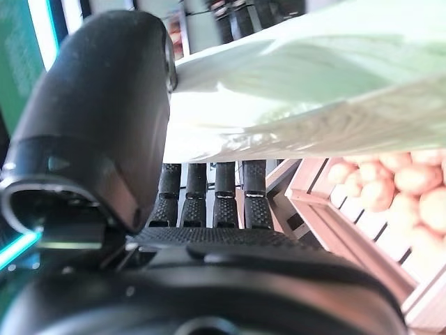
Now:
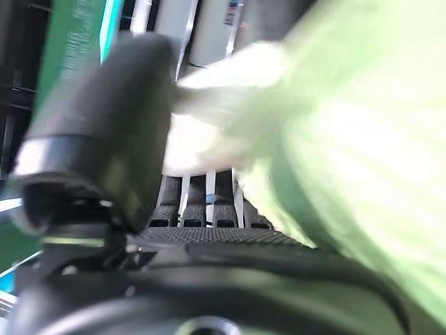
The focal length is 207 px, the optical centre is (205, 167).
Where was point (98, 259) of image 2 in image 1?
on the gripper
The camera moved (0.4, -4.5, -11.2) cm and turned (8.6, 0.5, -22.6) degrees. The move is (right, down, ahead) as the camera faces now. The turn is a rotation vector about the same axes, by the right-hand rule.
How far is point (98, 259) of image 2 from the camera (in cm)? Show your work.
Same point in image 1: it moves with the camera, so can't triangulate
Depth ≈ 4.7 cm
